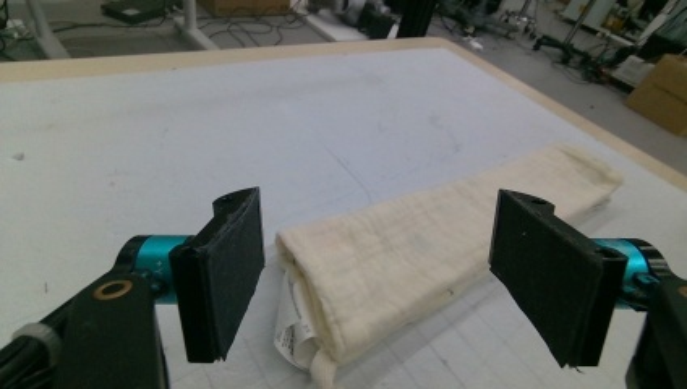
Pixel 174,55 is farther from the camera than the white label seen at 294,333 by 8.3 inches.
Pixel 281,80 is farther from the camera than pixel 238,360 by 7.7 inches.
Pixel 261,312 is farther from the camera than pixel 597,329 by 4.2 inches.
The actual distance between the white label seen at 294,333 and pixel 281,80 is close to 10.4 inches.
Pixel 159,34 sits 70.0 inches from the camera.
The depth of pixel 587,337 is 2.7 inches.
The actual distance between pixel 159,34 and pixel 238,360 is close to 80.8 inches.
